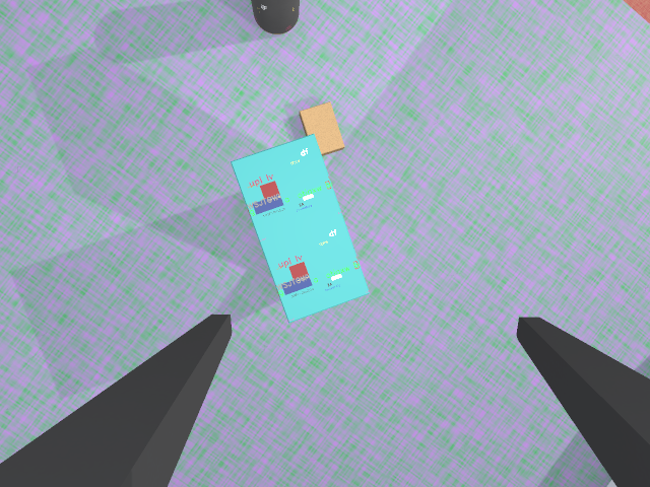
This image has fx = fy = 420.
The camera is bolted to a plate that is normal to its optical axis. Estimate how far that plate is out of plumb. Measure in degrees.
85
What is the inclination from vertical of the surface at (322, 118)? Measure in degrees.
90
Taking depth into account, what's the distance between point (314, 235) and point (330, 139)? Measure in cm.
20.5
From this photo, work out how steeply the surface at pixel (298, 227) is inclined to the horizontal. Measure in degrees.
0
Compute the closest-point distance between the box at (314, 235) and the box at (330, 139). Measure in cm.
1.5
